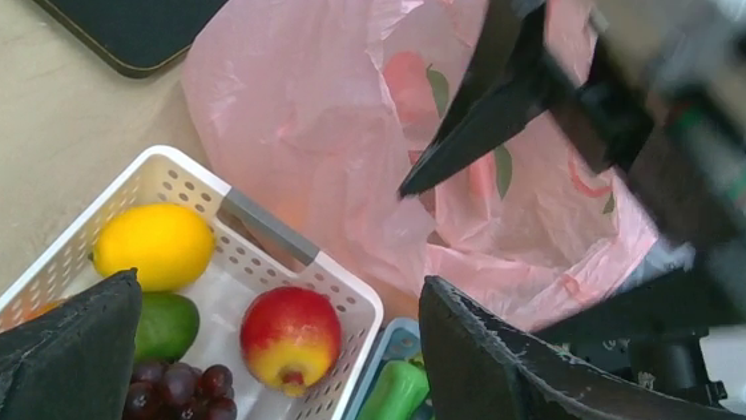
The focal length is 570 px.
Operator: Considering only horizontal position, should the yellow fruit @ (154, 239) be moved right or left to be centred in the frame?
Robot: right
Operator: For the pink grocery bag @ (331, 53) to reach the yellow fruit @ (154, 239), which vertical direction in the image does it need to move?
Robot: down
Operator: What lateral direction should the gripper take to approach the pink grocery bag @ (331, 53)?
Robot: right
Operator: If the gripper were moved 80 mm forward, would its fingertips stop short of the yellow fruit @ (154, 239)? (Y/N)
Robot: Y
